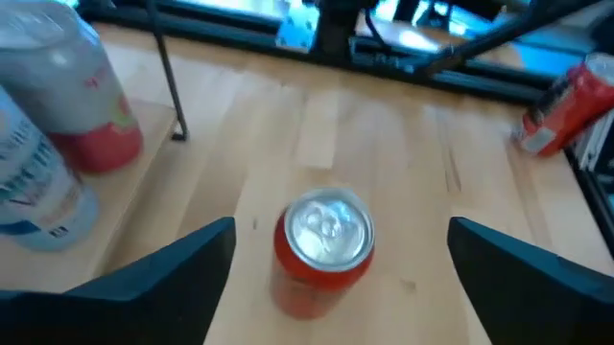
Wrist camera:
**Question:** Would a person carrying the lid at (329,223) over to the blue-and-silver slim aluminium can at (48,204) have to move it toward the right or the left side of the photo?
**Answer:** Left.

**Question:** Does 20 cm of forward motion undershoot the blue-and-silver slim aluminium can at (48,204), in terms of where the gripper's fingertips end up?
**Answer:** No.

